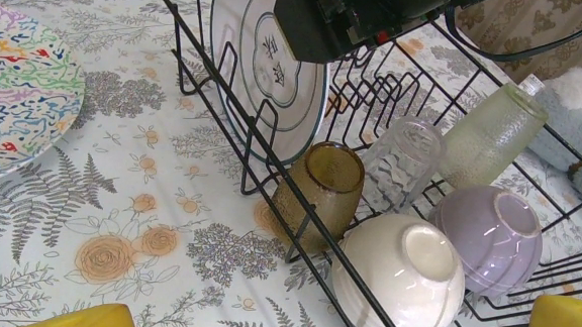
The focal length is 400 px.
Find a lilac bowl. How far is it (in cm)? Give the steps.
Position in the image: (490, 224)
Opposite edges: (466, 188), (520, 285)
Apparent size = sqrt((520 - 466)^2 + (285 - 188)^2) = 111 px
Real size: about 10.2 cm
Depth = focal length * real size / apparent size = 400 * 10.2 / 111 = 36.8 cm
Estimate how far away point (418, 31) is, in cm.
75.3
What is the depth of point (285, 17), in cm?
25.5
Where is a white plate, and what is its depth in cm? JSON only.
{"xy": [296, 91], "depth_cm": 32.5}
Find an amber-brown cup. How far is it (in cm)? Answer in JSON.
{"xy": [328, 174], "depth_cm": 29.8}
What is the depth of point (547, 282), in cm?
45.4
